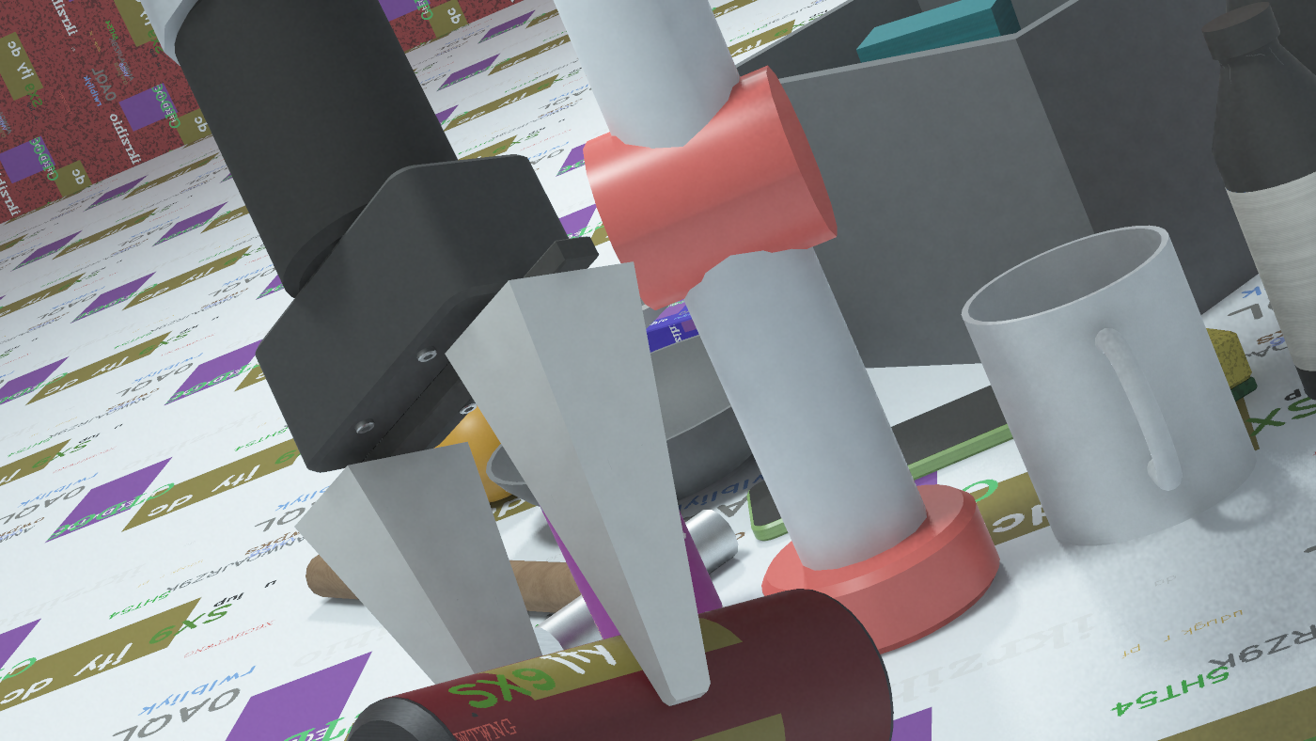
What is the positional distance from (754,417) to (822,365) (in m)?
0.037

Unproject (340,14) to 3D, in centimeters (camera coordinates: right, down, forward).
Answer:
(-7.9, -8.9, 68.6)

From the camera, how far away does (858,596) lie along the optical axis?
111.7cm

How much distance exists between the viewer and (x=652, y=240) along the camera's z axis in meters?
1.092

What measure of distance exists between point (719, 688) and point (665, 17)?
499mm

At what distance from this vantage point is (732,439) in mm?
1403

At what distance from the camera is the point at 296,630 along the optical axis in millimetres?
1517

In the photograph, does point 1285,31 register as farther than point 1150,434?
Yes

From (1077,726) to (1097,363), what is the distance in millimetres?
178

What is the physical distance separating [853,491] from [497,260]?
1.647 ft

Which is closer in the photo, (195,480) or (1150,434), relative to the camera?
(1150,434)

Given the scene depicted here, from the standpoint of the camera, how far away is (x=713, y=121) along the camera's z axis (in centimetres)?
109.0

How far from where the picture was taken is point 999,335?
111.9 cm

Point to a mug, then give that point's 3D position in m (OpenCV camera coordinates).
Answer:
[1110,386], at (0.183, 0.007, 1.108)

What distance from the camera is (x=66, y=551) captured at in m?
1.941

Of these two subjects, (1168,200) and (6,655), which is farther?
(6,655)

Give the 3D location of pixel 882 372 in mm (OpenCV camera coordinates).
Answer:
(123, 1, 1502)

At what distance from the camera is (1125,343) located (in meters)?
1.082
